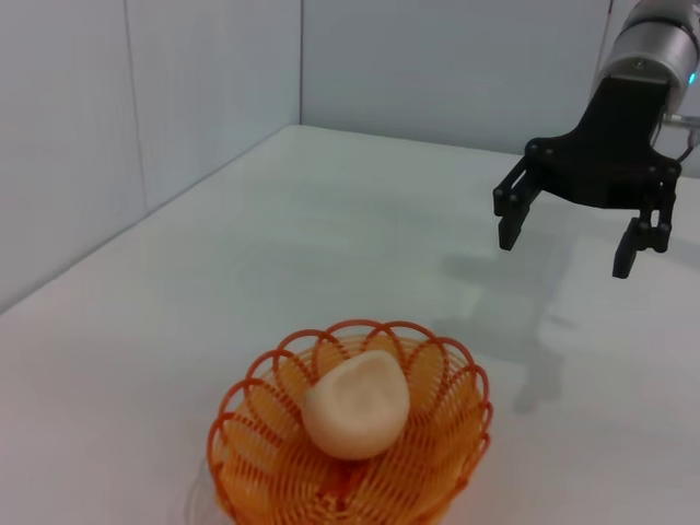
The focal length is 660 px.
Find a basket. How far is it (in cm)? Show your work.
Location: (273, 478)
Edge pixels: (213, 423), (490, 421)
Size in pixels = sqrt((490 - 213)^2 + (423 - 421)^2) = 277 px
Physical size: about 14.1 cm
Depth = focal length * physical size / size in pixels = 660 * 14.1 / 277 = 33.6 cm
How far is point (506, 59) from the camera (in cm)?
80.0
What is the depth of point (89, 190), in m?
0.538
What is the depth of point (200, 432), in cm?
39.0
